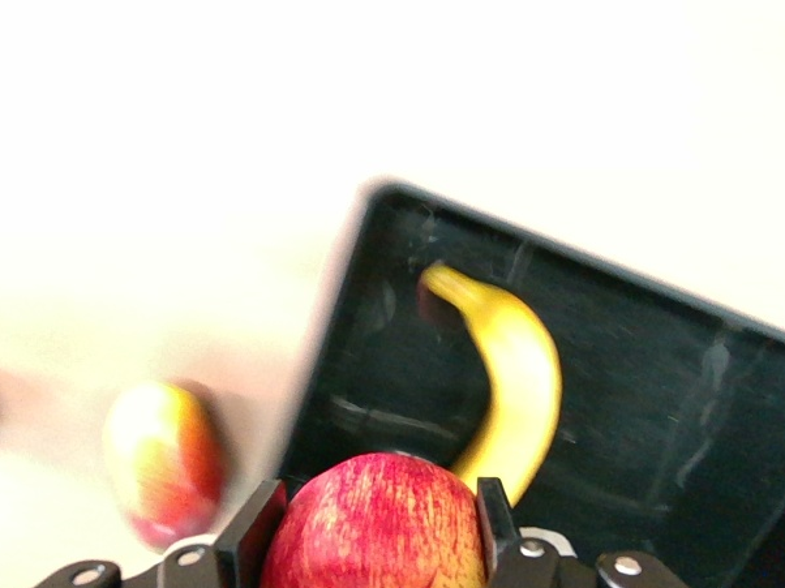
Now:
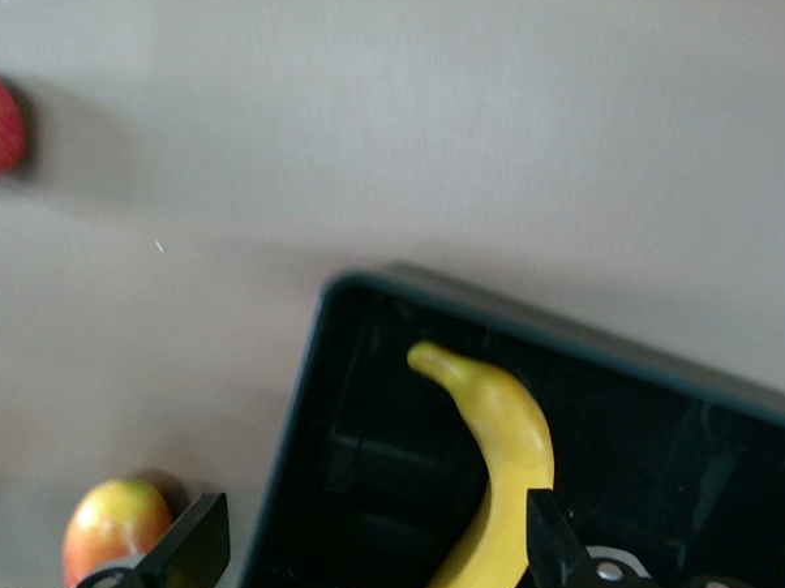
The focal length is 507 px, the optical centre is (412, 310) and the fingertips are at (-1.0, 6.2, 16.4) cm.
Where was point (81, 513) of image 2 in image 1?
[131, 409]
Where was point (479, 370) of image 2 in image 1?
[494, 295]
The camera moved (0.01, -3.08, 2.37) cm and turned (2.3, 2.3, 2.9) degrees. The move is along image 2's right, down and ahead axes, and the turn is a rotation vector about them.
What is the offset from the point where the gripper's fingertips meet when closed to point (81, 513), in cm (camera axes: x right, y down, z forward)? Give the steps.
Match in image 1: (131, 409)
Lens distortion: small
Without the rotation = (131, 409) rotated by (-2.3, -2.3, -2.9) degrees = (107, 448)
Parallax in y = 448 - 513 = -65 px
Pixels from centre = 448 - 310 = 138 px
Depth = (focal length * move down - pixels from centre * move ahead) / parallax = (507 * (-3.08) - 138 * 2.37) / (-65) = (-1561.56 - 327.06) / (-65) = -1888.62 / (-65) = 29.1 cm
Right of the camera ≈ -19.2 cm
Down from the camera ≈ 11.8 cm
From the fingertips = (right, down, depth) - fingertips = (-19.2, 11.8, 29.1) - (-1.0, 6.2, 16.4) = (-18.2, 5.6, 12.7) cm
If I closed now, would that point be between the fingertips? no
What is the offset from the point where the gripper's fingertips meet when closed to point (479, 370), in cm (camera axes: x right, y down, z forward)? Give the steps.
Match in image 1: (494, 295)
Lens distortion: small
Without the rotation = (494, 295) rotated by (-2.3, -2.3, -2.9) degrees = (473, 312)
Parallax in y = 312 - 370 = -58 px
Pixels from centre = 312 - 310 = 2 px
Depth = (focal length * move down - pixels from centre * move ahead) / parallax = (507 * (-3.08) - 2 * 2.37) / (-58) = (-1561.56 - 4.74) / (-58) = -1566.3 / (-58) = 27.0 cm
Right of the camera = (x - centre x) * depth / focal length = (479 - 412) * 27.0 / 507 = 3.6 cm
Down from the camera = (y - centre y) * depth / focal length = (370 - 310) * 27.0 / 507 = 3.2 cm
From the fingertips = (right, down, depth) - fingertips = (3.6, 3.2, 27.0) - (-1.0, 6.2, 16.4) = (4.6, -3.0, 10.6) cm
If I closed now, would that point be between the fingertips? no
